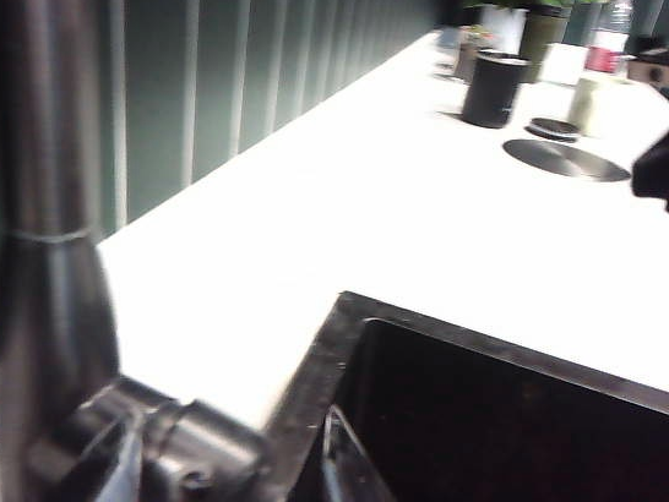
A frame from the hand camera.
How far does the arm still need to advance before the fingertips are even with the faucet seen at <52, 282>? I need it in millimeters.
About 61 mm
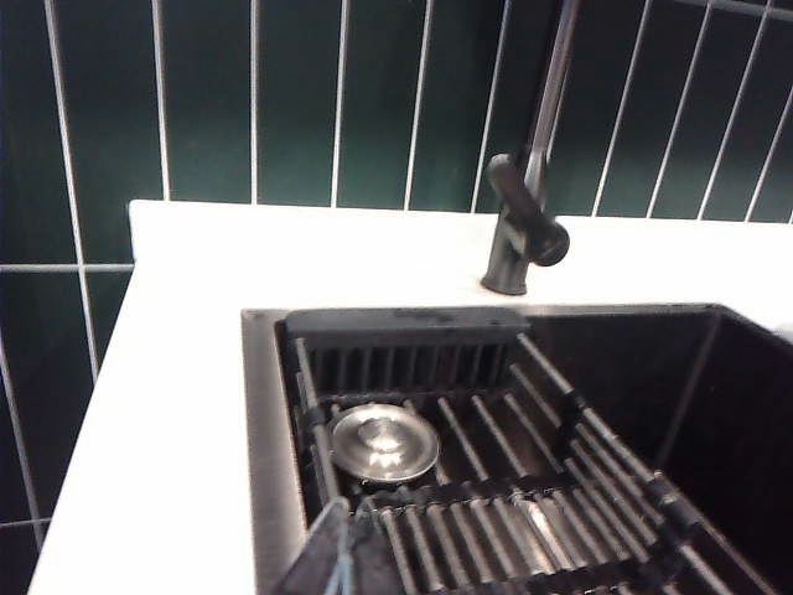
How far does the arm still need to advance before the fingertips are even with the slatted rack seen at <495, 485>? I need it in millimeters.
About 224 mm
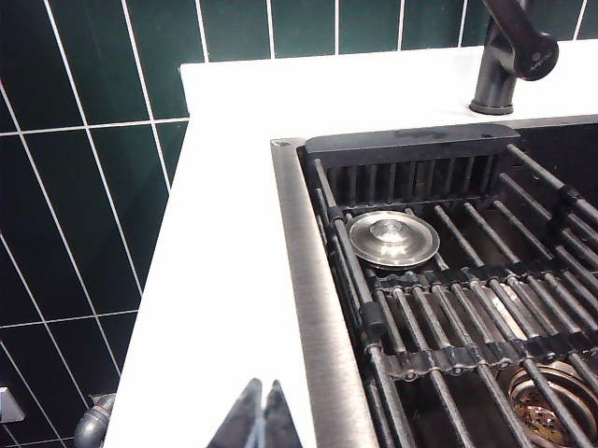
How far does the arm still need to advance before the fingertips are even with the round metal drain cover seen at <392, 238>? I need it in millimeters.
About 255 mm
